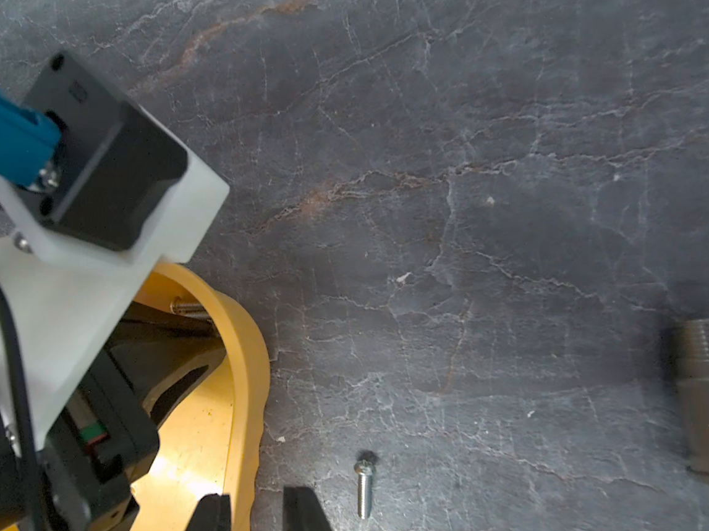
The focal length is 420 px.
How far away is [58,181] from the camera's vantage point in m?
0.079

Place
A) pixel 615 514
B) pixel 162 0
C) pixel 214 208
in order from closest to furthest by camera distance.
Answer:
pixel 214 208
pixel 615 514
pixel 162 0

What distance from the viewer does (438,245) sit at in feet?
0.675

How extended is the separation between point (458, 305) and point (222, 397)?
12.2cm

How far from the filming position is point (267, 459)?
0.202 m

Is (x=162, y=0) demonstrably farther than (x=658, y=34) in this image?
Yes

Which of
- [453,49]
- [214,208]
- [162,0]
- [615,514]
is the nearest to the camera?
[214,208]

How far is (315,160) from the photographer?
0.216 m

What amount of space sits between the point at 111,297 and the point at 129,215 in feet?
0.073

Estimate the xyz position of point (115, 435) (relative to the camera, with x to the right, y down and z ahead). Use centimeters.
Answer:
(-7.1, 4.7, 10.9)

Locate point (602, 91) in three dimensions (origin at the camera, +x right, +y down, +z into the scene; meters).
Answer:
(0.098, -0.066, 0.205)

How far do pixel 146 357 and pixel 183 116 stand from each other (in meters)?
0.144

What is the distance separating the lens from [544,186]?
204 millimetres

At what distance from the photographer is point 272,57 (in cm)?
22.4

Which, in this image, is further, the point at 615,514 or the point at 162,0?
the point at 162,0

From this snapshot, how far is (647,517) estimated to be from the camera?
0.613 feet

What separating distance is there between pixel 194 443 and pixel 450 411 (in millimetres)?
128

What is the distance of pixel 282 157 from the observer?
21.8 cm

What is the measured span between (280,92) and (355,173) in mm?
59

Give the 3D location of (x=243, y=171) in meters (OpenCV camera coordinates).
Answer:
(-0.061, -0.047, 0.220)

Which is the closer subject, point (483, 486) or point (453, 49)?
point (483, 486)

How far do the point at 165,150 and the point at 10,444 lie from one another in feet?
0.302

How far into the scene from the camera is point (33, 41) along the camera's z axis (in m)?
0.247
